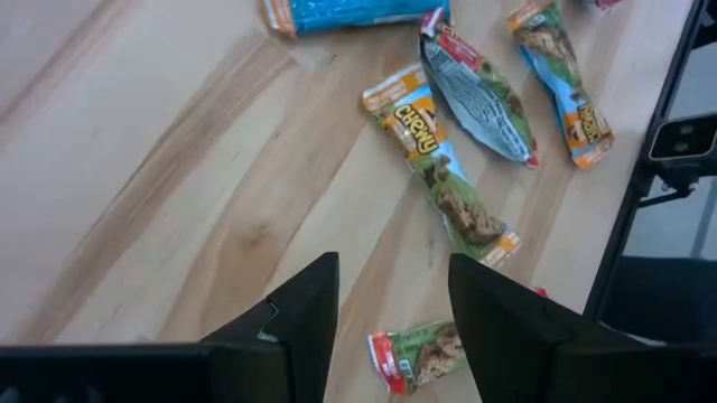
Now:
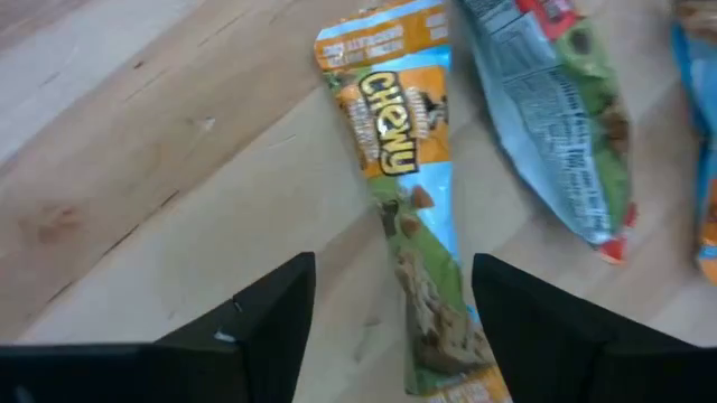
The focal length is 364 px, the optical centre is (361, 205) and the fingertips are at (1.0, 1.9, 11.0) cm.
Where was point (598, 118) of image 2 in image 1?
[505, 99]
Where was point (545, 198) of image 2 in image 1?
[492, 147]
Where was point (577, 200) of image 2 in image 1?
[509, 142]
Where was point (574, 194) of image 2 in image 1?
[506, 140]
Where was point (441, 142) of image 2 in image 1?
[442, 131]
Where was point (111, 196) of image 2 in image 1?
[282, 211]
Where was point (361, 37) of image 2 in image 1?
[385, 91]
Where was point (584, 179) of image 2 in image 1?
[508, 130]
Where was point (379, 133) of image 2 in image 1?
[413, 135]
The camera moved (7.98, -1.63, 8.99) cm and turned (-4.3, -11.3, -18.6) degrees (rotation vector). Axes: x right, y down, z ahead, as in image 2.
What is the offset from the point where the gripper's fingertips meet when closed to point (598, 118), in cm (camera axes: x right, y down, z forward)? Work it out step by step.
Match in image 1: (505, 99)
Lens distortion: small
With the camera's turn undone = (505, 99) rotated by (4.3, 11.3, 18.6) degrees = (636, 127)
Shift in x = 636 − 598 = 38 px
Pixels from centre = 636 − 361 = 275 px
Depth = (focal length × move right − pixels from centre × move ahead) / shift = (364 × 7.98 − 275 × 8.99) / 38 = (2904.72 − 2472.25) / 38 = 432.47 / 38 = 11.4 cm
Right of the camera = (x − centre x) × depth / focal length = (598 − 361) × 11.4 / 364 = 7.4 cm
Down from the camera = (y − centre y) × depth / focal length = (118 − 205) × 11.4 / 364 = -2.7 cm
From the fingertips = (right, down, depth) − fingertips = (7.4, -2.7, 11.4) − (1.0, 1.9, 11.0) = (6.4, -4.6, 0.4) cm
Between the fingers? no
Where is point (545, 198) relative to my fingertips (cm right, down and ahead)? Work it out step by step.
Match in image 1: (492, 147)
Lens distortion: small
With the camera's turn undone = (492, 147) rotated by (4.3, 11.3, 18.6) degrees = (600, 174)
Shift in x = 600 − 545 = 55 px
Pixels from centre = 600 − 361 = 239 px
Depth = (focal length × move right − pixels from centre × move ahead) / shift = (364 × 7.98 − 239 × 8.99) / 55 = (2904.72 − 2148.61) / 55 = 756.11 / 55 = 13.7 cm
Right of the camera = (x − centre x) × depth / focal length = (545 − 361) × 13.7 / 364 = 6.9 cm
Down from the camera = (y − centre y) × depth / focal length = (198 − 205) × 13.7 / 364 = -0.3 cm
From the fingertips = (right, down, depth) − fingertips = (6.9, -0.3, 13.7) − (1.0, 1.9, 11.0) = (5.9, -2.2, 2.7) cm
Between the fingers? no
